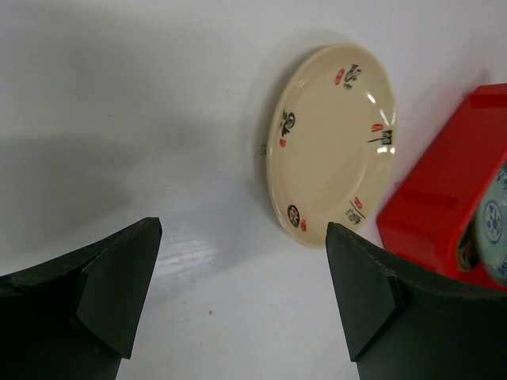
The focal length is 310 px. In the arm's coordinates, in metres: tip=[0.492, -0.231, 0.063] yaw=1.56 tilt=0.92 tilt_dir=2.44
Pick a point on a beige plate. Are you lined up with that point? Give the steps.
Beige plate: pixel (331, 142)
Where the gripper would land if lowered vertically: (197, 209)
Error right in the picture ≈ 0.115 m
Error up in the picture ≈ 0.035 m
Picture right, in the arm's axes = (cos(yaw), sin(yaw)) = (cos(1.56), sin(1.56)) = (0.011, 1.000)
Picture up, in the arm's axes = (-sin(yaw), cos(yaw)) = (-1.000, 0.011)
Move = error right × picture right + error up × picture up = 0.115 × (0.011, 1.000) + 0.035 × (-1.000, 0.011) = (-0.034, 0.115) m
New position = tip + move = (0.492, -0.231) + (-0.034, 0.115) = (0.458, -0.116) m
Distance to move = √((-0.034)² + 0.115²) = 0.120 m
Lined up (within 0.02 m)? 0.120 ≥ 0.02, so no
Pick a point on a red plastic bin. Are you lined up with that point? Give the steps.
Red plastic bin: pixel (423, 222)
Where the gripper would land if lowered vertically: (197, 209)
Error right in the picture ≈ 0.201 m
Error up in the picture ≈ -0.037 m
Picture right, in the arm's axes = (cos(yaw), sin(yaw)) = (cos(1.56), sin(1.56)) = (0.011, 1.000)
Picture up, in the arm's axes = (-sin(yaw), cos(yaw)) = (-1.000, 0.011)
Move = error right × picture right + error up × picture up = 0.201 × (0.011, 1.000) + (-0.037) × (-1.000, 0.011) = (0.039, 0.201) m
New position = tip + move = (0.492, -0.231) + (0.039, 0.201) = (0.531, -0.030) m
Distance to move = √(0.039² + 0.201²) = 0.205 m
Lined up (within 0.02 m)? 0.205 ≥ 0.02, so no
